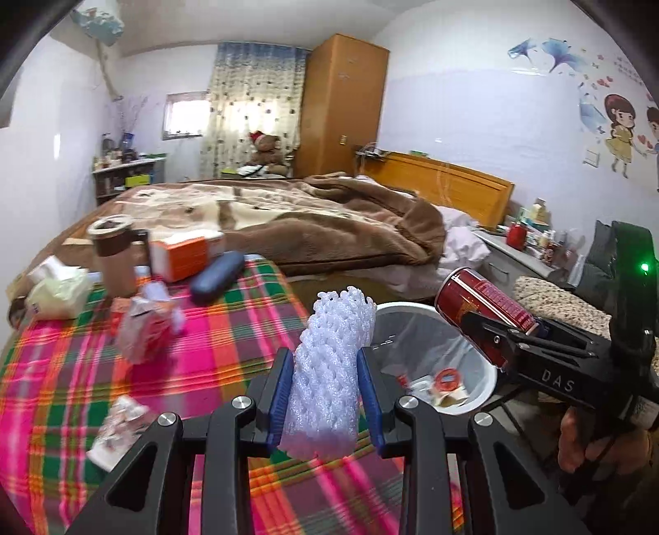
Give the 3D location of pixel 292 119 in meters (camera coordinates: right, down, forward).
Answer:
(-0.365, -1.803, 2.248)

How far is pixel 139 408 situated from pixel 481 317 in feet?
0.99

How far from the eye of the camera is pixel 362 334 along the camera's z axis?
132 mm

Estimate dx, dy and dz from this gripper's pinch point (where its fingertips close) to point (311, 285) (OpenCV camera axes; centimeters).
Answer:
(-4.5, -4.5, 63.4)

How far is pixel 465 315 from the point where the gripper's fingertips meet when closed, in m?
0.11

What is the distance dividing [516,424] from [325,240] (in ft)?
3.50

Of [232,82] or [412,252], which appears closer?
[412,252]

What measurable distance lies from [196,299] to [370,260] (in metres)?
0.55

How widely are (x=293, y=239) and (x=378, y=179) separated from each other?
1.49 meters

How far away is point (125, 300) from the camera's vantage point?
10.88 inches

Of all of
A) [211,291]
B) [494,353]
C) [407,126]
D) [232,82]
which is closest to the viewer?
[494,353]

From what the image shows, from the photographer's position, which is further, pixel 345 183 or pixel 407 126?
pixel 407 126

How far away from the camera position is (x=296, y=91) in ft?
6.81

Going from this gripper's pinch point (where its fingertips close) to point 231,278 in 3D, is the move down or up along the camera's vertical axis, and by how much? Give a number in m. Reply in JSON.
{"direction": "up", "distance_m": 0.054}

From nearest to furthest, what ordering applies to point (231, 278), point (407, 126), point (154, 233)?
1. point (231, 278)
2. point (154, 233)
3. point (407, 126)

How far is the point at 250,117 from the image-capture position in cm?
211.7

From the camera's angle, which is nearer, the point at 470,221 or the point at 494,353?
the point at 494,353

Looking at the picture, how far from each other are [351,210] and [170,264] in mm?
1083

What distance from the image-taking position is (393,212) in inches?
46.61

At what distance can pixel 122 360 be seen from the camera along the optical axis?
0.24m

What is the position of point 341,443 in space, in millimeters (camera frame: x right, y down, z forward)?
(6, 60, 86)

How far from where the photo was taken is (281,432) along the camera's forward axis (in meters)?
0.08

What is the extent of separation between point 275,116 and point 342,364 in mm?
2871

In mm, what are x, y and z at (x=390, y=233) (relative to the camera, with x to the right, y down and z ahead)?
(213, -183, 812)

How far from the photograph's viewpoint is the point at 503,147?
992 mm

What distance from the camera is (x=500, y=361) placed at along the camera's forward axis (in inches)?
5.67

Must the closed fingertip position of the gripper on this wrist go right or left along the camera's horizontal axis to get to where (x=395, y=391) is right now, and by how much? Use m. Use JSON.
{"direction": "right", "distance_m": 0.025}
